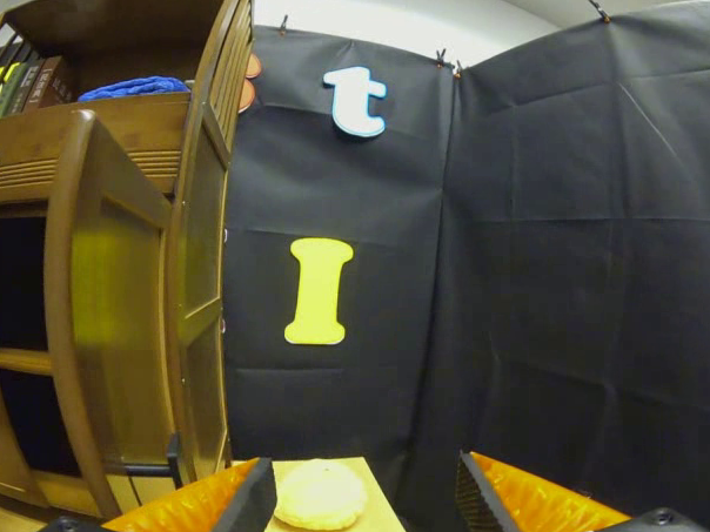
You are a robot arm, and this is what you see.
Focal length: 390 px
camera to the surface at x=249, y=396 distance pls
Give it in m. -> 0.947m
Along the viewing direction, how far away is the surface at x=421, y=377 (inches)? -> 44.6in
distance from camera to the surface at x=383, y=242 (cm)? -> 107.7cm
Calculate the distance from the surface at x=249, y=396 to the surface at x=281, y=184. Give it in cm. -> 65.2cm
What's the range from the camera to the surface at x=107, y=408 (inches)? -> 5.9in
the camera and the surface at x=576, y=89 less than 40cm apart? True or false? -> false
